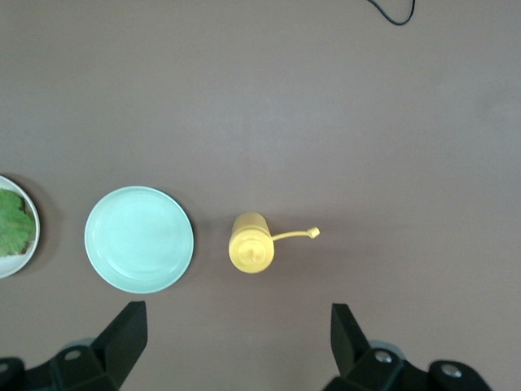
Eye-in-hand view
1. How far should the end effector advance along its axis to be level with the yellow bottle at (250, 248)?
Around 25.2 cm
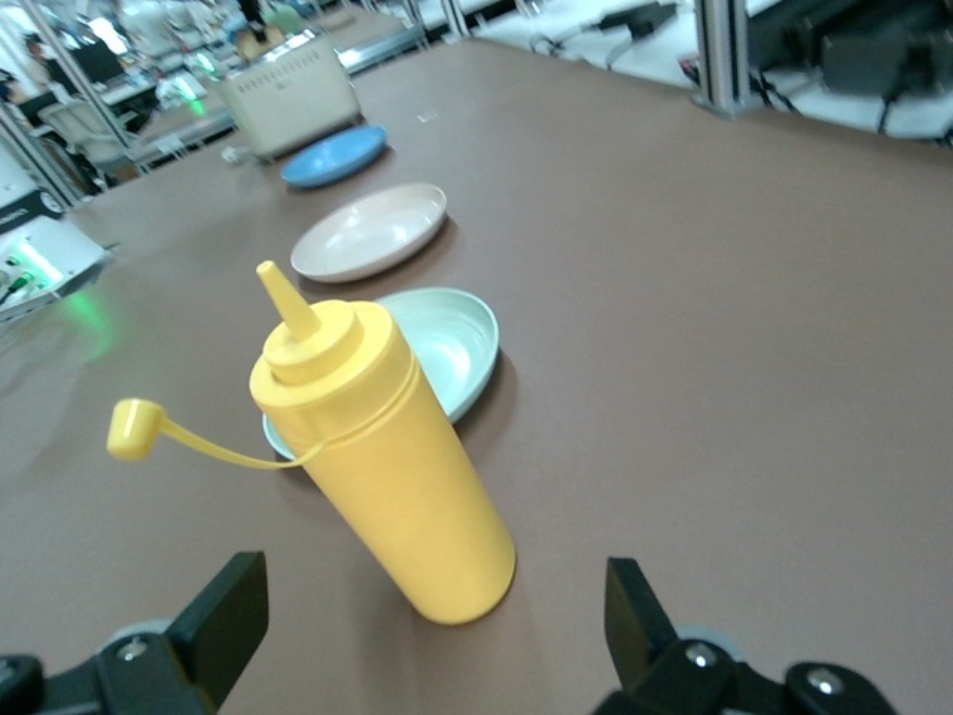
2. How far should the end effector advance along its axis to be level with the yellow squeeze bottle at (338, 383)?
Around 2.6 cm
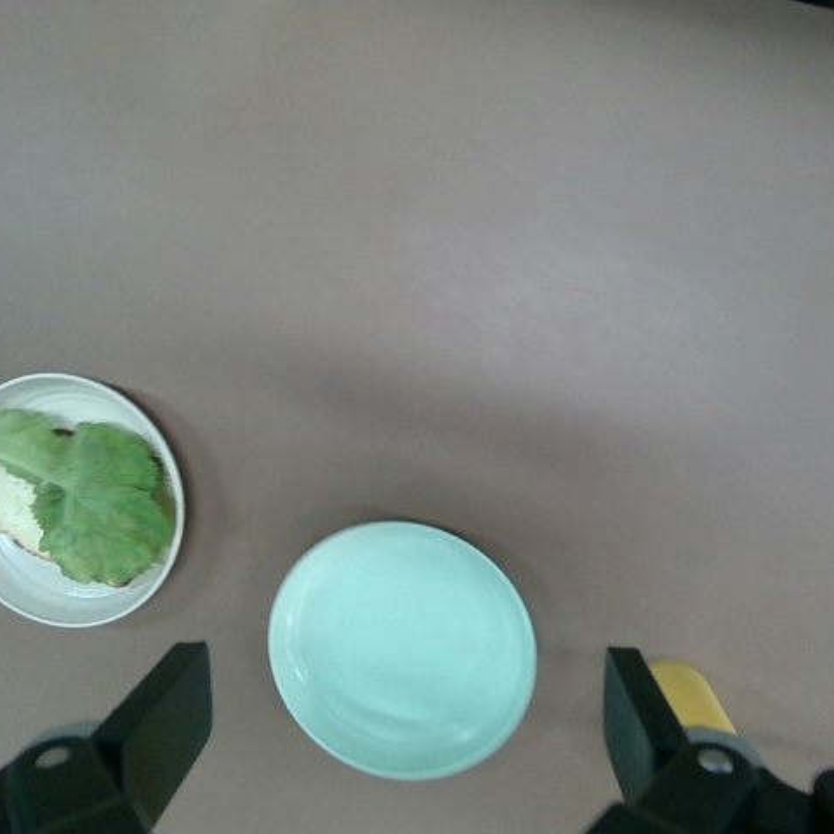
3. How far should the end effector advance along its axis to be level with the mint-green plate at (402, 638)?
Around 33.2 cm
